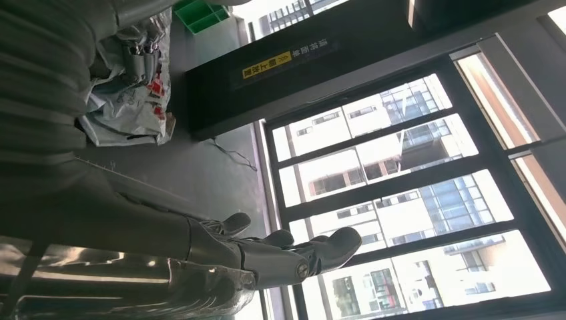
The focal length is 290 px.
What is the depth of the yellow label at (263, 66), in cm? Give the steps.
Physical size: about 9.4 cm
Opposite edges: (242, 75), (291, 55)
Size in the image = sqrt((291 - 242)^2 + (75 - 55)^2) = 53 px
Depth = focal length * physical size / size in the image = 290 * 9.4 / 53 = 51.4 cm
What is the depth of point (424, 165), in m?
2.948
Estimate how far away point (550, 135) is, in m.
2.491
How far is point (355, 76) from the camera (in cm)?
46.2
